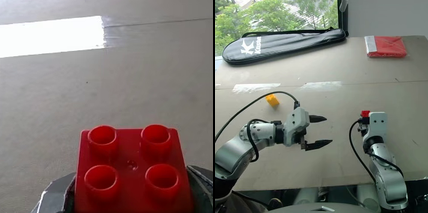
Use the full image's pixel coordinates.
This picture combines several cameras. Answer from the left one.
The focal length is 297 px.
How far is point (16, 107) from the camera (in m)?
0.169
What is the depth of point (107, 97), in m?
0.167
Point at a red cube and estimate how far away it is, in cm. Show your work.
Pixel: (131, 186)
Endpoints: (75, 198), (190, 196)
Apparent size = √((190 - 75)² + (198 - 196)²) = 115 px
Real size ≈ 3.0 cm
Depth = focal length · real size / apparent size = 297 · 3.0 / 115 = 7.7 cm
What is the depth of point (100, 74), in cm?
18.3
